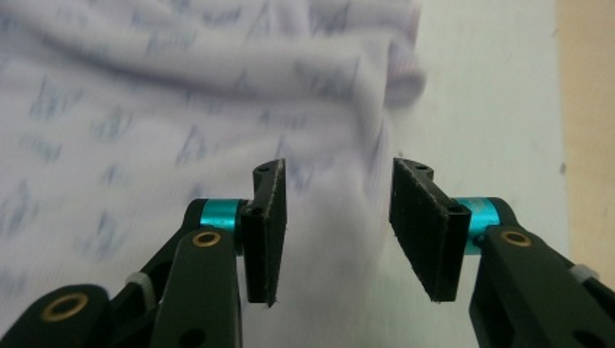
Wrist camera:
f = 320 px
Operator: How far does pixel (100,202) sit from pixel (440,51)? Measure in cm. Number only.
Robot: 21.6
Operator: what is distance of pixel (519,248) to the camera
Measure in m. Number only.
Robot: 0.063
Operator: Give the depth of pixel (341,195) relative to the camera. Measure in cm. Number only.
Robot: 14.4
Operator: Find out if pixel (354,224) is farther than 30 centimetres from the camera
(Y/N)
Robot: N
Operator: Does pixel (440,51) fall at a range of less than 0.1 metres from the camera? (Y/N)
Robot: N
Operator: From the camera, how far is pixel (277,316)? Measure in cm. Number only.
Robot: 11.5
